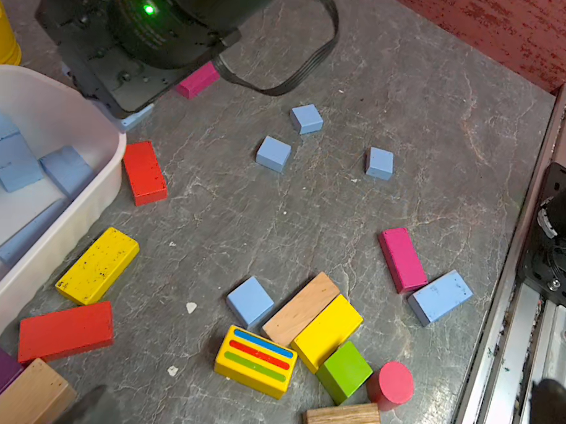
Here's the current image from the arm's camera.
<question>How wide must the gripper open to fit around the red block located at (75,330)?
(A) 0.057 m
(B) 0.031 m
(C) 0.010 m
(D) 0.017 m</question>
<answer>B</answer>
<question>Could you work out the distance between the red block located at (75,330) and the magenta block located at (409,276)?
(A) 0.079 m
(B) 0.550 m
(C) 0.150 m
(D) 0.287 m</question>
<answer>D</answer>
